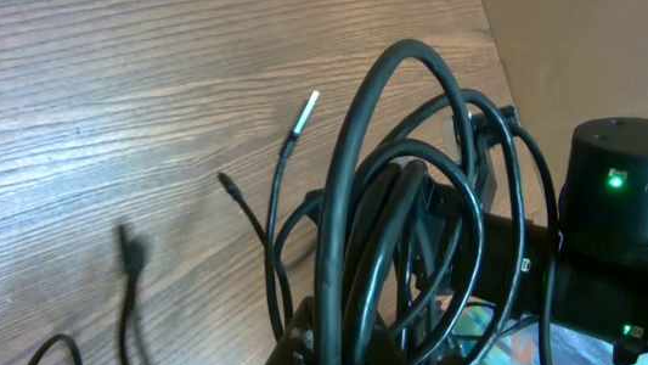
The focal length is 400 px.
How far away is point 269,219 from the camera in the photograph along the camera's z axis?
43.5cm

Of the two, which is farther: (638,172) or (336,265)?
(638,172)

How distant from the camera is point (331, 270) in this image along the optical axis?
77 millimetres

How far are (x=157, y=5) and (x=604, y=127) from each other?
1.311ft

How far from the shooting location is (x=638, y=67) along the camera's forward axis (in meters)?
0.61

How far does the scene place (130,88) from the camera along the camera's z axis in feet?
1.23

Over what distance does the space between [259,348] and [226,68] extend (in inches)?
11.72

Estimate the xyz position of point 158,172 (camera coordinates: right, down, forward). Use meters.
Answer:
(-0.155, -0.010, 0.380)

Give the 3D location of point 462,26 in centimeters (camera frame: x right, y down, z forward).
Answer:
(25.5, -28.7, 70.7)

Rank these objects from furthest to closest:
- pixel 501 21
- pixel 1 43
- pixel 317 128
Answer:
1. pixel 501 21
2. pixel 317 128
3. pixel 1 43

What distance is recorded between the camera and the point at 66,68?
34.9cm

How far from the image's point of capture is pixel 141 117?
37.7 centimetres

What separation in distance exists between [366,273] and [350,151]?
0.03 m

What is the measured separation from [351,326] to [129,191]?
0.34 meters

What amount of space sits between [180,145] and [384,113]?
289 mm

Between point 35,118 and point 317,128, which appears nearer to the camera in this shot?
point 35,118

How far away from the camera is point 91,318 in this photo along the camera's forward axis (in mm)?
336

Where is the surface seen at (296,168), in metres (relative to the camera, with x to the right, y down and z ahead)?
(-0.032, -0.016, 0.466)

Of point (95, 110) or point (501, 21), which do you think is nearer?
point (95, 110)

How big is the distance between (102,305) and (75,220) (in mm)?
75

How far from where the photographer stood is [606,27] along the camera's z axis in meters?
0.63

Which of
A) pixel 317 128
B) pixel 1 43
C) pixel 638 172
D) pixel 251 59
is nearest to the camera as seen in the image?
pixel 638 172

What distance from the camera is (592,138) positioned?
18.5 centimetres
